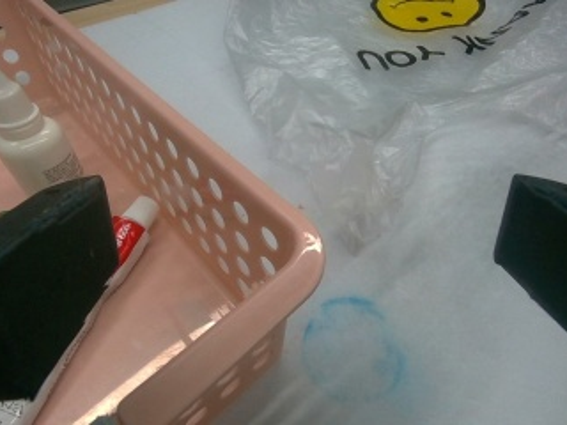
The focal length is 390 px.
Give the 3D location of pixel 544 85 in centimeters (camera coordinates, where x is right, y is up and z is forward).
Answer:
(21.1, 10.2, 30.6)

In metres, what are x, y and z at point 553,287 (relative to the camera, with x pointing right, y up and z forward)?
(0.050, -0.014, 0.069)

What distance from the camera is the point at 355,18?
0.378m

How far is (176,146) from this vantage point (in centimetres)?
14.9

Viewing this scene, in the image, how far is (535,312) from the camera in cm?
18.4

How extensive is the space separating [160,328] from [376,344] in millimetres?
98

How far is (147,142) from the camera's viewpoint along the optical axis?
0.565ft

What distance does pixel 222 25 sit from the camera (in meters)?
0.377

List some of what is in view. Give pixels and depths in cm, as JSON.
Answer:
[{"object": "pink perforated plastic basket", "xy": [222, 204], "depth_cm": 14.1}]

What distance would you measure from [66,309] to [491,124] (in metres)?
0.295

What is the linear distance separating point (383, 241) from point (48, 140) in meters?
0.176

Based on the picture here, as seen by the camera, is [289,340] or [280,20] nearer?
[289,340]

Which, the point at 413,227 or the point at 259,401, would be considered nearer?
the point at 259,401

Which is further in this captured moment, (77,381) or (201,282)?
(201,282)

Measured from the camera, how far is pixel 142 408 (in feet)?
0.260

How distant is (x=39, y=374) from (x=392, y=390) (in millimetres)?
139

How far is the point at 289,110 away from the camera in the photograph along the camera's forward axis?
28.5cm

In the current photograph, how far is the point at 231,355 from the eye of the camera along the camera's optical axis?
8.8 centimetres
